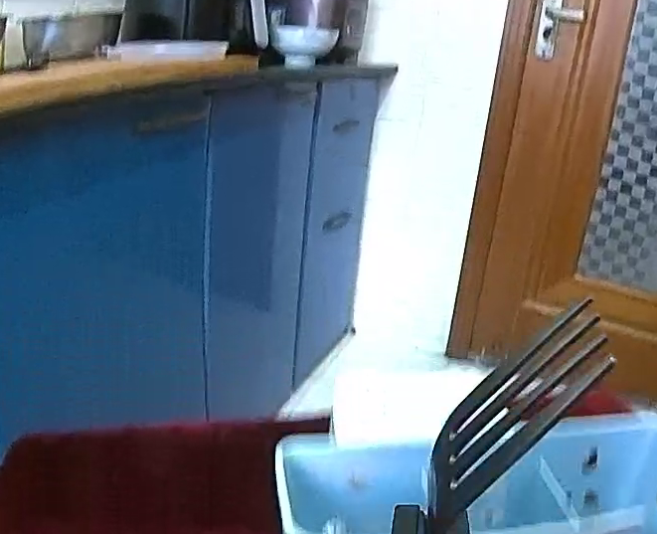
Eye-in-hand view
Operator: Judging from the image, how far is the surface at (187, 521) from the surface at (73, 241)?
[a] 0.152 meters
[b] 0.252 meters
[c] 0.419 meters
[d] 0.091 meters
Robot: [c] 0.419 meters
Operator: How far is the surface at (73, 241) from me, looking through this camera?
[a] 0.684 meters
[b] 0.387 meters
Robot: [a] 0.684 meters
Operator: what depth is the surface at (438, 253) at
[a] 0.572 meters
[b] 1.675 meters
[c] 0.979 meters
Robot: [b] 1.675 meters
Operator: The surface at (145, 523) and the surface at (421, 320): which is further from the camera?
[a] the surface at (145, 523)
[b] the surface at (421, 320)
Robot: [b] the surface at (421, 320)
Operator: Estimate how far the surface at (145, 523) lies from the surface at (4, 360) in the physical scene.
[a] 0.194 meters
[b] 0.338 meters
Robot: [b] 0.338 meters
Operator: the surface at (609, 192) vs the surface at (187, 521), which is further away
[a] the surface at (187, 521)
[b] the surface at (609, 192)
Robot: [b] the surface at (609, 192)
